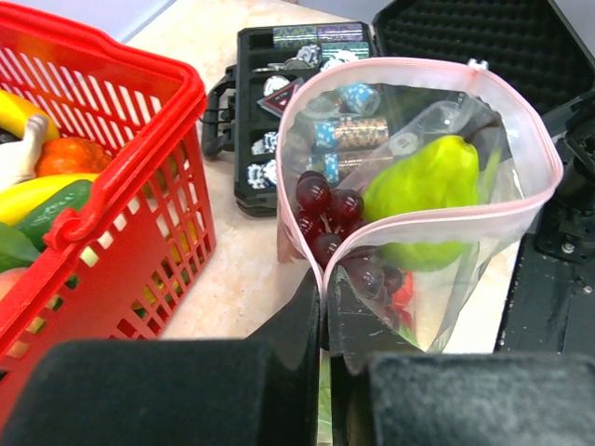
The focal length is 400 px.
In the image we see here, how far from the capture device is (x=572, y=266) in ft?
1.476

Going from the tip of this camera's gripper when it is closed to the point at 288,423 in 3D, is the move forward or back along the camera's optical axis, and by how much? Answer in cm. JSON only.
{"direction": "back", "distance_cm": 10.4}

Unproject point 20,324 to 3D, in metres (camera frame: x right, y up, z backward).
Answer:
(-0.147, -0.055, -0.224)

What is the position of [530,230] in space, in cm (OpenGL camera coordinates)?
(29.3, -1.0, -48.3)

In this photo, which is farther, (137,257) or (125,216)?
(137,257)

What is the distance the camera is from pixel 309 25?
620 millimetres

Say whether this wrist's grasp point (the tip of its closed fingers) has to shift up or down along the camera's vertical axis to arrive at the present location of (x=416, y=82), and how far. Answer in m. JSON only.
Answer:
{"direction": "up", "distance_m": 0.096}

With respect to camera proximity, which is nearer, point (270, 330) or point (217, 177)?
point (270, 330)

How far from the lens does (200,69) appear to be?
67.7 cm

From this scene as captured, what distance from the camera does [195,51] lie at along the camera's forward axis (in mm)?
702

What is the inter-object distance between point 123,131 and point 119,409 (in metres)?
0.405

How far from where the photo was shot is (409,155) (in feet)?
0.746

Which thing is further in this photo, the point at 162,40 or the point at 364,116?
the point at 162,40

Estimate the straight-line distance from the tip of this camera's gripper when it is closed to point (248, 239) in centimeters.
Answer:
36.1

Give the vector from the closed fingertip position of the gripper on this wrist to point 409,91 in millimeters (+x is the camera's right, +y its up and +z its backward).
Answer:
(50, 92, -68)

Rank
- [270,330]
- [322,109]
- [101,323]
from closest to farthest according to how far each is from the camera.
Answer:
[270,330] → [322,109] → [101,323]

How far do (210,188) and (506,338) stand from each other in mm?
404

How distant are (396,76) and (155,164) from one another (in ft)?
0.551

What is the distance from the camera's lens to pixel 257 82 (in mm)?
583

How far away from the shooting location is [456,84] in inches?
8.13

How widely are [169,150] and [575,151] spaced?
0.409 m

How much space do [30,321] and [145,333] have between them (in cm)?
16.9

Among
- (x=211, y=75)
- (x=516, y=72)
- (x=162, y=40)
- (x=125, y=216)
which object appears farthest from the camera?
(x=162, y=40)

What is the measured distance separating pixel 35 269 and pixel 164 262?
0.158 meters

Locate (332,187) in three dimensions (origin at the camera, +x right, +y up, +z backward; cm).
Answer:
(2.1, 2.1, -23.8)

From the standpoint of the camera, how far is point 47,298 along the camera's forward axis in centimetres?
23.2

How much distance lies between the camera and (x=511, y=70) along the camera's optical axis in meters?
0.453
